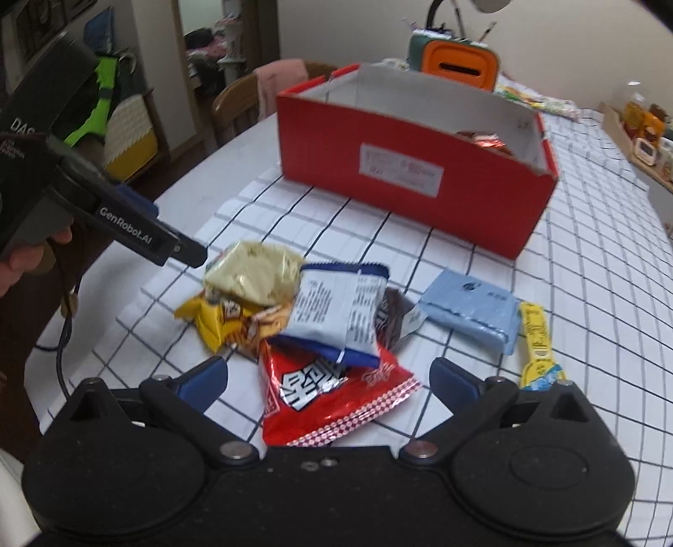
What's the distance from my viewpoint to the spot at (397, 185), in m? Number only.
0.289

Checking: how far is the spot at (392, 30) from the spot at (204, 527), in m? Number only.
1.238

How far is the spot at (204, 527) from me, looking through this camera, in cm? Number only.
3.5

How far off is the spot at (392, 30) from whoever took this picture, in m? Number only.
0.810

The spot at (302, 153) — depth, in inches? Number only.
12.5

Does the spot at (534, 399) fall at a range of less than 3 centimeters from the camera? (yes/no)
No.

